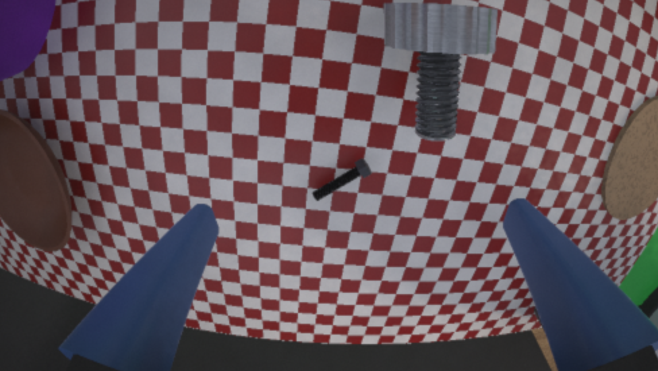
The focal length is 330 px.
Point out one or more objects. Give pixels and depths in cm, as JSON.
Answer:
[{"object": "bowl", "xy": [23, 180], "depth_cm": 14.1}, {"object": "bolt", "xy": [438, 68], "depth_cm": 9.6}, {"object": "coaster", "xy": [643, 157], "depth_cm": 13.7}]

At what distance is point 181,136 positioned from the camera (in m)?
0.135

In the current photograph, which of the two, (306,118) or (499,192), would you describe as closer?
(306,118)

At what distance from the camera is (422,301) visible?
193mm

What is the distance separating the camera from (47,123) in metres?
0.128

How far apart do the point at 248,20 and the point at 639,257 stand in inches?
13.75

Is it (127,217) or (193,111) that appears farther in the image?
(127,217)

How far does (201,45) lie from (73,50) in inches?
2.77

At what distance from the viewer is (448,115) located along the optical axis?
0.105 m

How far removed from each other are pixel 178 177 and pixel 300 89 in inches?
2.86

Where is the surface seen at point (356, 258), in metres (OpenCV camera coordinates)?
(0.015, 0.039, 0.172)

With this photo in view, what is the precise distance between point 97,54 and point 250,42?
7.5 cm

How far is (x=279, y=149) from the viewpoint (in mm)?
139

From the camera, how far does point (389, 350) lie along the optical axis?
0.557 metres

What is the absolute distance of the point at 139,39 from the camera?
11.2 centimetres

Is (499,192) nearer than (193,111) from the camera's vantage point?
No

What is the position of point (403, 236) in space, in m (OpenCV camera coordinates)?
(0.039, 0.027, 0.165)

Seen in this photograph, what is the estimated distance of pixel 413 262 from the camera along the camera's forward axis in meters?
0.175
